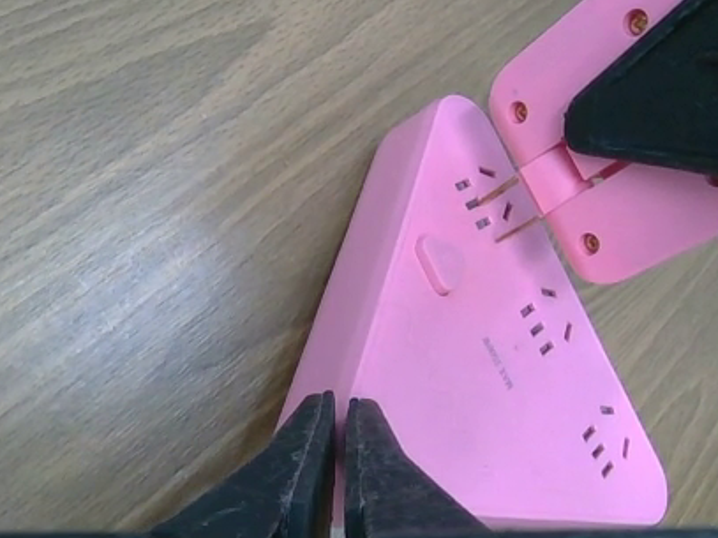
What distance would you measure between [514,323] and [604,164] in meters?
0.050

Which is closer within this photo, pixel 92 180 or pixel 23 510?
pixel 23 510

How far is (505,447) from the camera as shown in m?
0.177

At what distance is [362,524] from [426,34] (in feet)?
0.722

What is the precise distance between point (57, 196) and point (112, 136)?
24 millimetres

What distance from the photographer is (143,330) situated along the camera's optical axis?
0.183 m

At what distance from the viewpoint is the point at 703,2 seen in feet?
0.468

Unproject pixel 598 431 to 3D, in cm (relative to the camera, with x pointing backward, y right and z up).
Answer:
(-20.4, 7.3, -4.9)

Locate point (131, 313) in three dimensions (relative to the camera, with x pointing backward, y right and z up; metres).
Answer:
(-0.183, -0.060, -0.012)

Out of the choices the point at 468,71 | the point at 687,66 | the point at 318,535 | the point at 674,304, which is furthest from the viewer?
the point at 674,304

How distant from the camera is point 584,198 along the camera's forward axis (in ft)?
0.582

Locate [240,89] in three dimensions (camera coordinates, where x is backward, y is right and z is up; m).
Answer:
(-0.218, -0.036, 0.055)

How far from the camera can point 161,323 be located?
18.6 cm

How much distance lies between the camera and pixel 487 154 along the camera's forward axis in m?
0.212

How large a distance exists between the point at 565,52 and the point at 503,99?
0.020m

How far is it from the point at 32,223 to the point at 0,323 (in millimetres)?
27

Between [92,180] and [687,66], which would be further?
[92,180]

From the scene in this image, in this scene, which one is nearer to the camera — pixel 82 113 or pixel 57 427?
pixel 57 427

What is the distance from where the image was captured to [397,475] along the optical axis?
95 mm

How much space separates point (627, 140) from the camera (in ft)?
0.521

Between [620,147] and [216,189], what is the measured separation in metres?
0.111

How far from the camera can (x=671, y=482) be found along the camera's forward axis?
0.263 m

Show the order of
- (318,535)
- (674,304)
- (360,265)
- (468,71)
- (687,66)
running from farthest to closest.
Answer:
(674,304)
(468,71)
(360,265)
(687,66)
(318,535)
